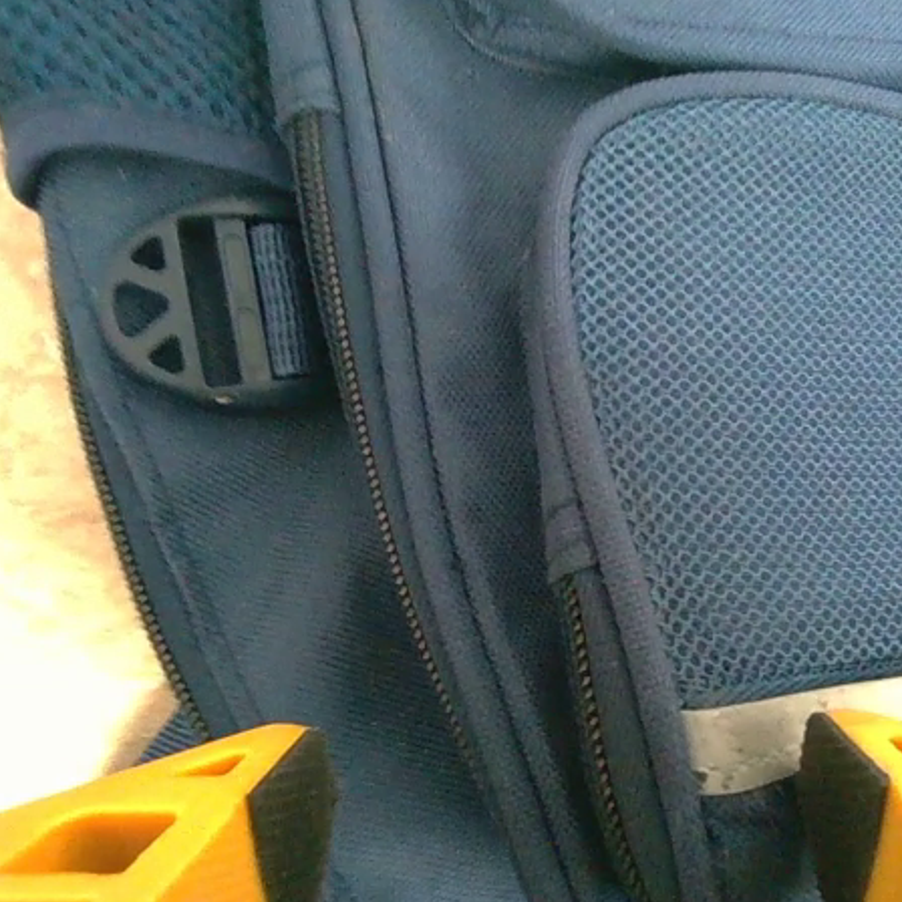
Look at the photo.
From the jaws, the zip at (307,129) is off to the left as seen in the photo.
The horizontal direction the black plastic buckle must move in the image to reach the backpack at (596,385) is right.
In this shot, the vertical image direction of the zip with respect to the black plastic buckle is up.
